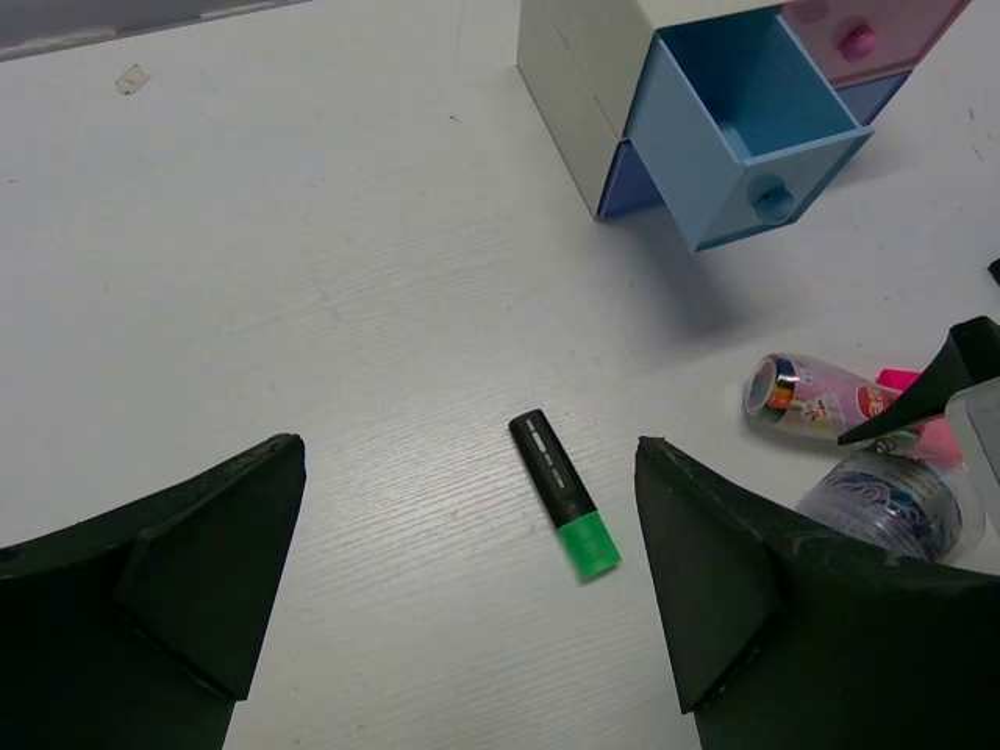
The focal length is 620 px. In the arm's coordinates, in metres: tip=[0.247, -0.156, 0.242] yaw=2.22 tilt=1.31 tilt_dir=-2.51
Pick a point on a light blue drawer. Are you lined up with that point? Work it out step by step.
Light blue drawer: at (741, 132)
Going straight down, the gripper lands at: (453, 572)
Error right in the image ≈ 0.170 m
Error up in the image ≈ 0.256 m
Image right, in the arm's axes = (cos(yaw), sin(yaw)) = (cos(2.22), sin(2.22)) = (-0.605, 0.797)
Image up, in the arm's axes = (-sin(yaw), cos(yaw)) = (-0.797, -0.605)
Move = error right × image right + error up × image up = 0.170 × (-0.605, 0.797) + 0.256 × (-0.797, -0.605) = (-0.307, -0.019) m
Goal = tip + move = (0.247, -0.156) + (-0.307, -0.019) = (-0.060, -0.175) m
Distance to move = √((-0.307)² + (-0.019)²) = 0.308 m
Lined up (within 0.02 m)? 0.308 ≥ 0.02, so no
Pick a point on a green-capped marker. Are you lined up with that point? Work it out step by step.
Green-capped marker: at (582, 530)
Going straight down, the gripper lands at: (453, 572)
Error right in the image ≈ 0.074 m
Error up in the image ≈ 0.023 m
Image right, in the arm's axes = (cos(yaw), sin(yaw)) = (cos(2.22), sin(2.22)) = (-0.605, 0.797)
Image up, in the arm's axes = (-sin(yaw), cos(yaw)) = (-0.797, -0.605)
Move = error right × image right + error up × image up = 0.074 × (-0.605, 0.797) + 0.023 × (-0.797, -0.605) = (-0.063, 0.045) m
Goal = tip + move = (0.247, -0.156) + (-0.063, 0.045) = (0.184, -0.111) m
Distance to move = √((-0.063)² + 0.045²) = 0.077 m
Lined up (within 0.02 m)? 0.077 ≥ 0.02, so no
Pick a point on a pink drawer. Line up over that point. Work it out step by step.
Pink drawer: at (860, 39)
Going straight down, the gripper lands at: (453, 572)
Error right in the image ≈ 0.232 m
Error up in the image ≈ 0.294 m
Image right, in the arm's axes = (cos(yaw), sin(yaw)) = (cos(2.22), sin(2.22)) = (-0.605, 0.797)
Image up, in the arm's axes = (-sin(yaw), cos(yaw)) = (-0.797, -0.605)
Move = error right × image right + error up × image up = 0.232 × (-0.605, 0.797) + 0.294 × (-0.797, -0.605) = (-0.375, 0.007) m
Goal = tip + move = (0.247, -0.156) + (-0.375, 0.007) = (-0.128, -0.149) m
Distance to move = √((-0.375)² + 0.007²) = 0.375 m
Lined up to begin with (within 0.02 m)? 0.375 ≥ 0.02, so no
